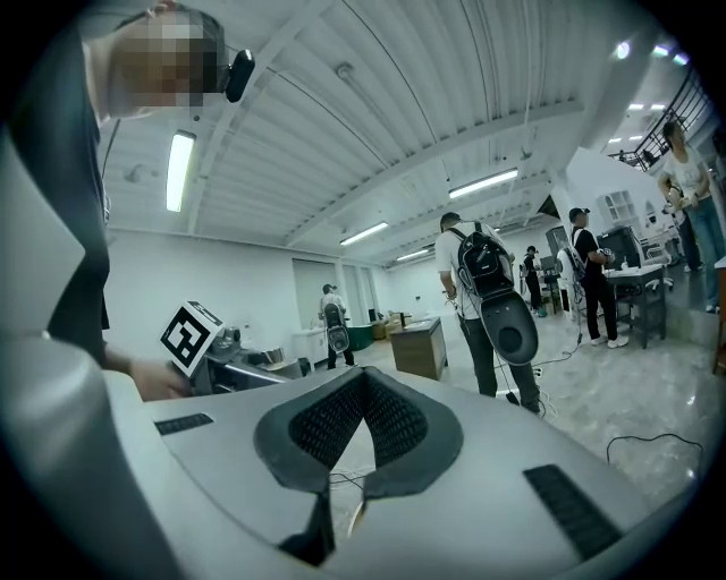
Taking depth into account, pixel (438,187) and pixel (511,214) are 316 cm apart.
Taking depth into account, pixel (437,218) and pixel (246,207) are 392 cm apart.
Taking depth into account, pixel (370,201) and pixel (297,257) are 236 cm apart.
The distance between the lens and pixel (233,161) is 146 cm.
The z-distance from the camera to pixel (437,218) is 374 cm.
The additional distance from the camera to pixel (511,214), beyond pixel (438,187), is 111 cm.
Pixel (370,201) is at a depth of 301 cm.
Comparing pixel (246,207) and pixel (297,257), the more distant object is pixel (297,257).
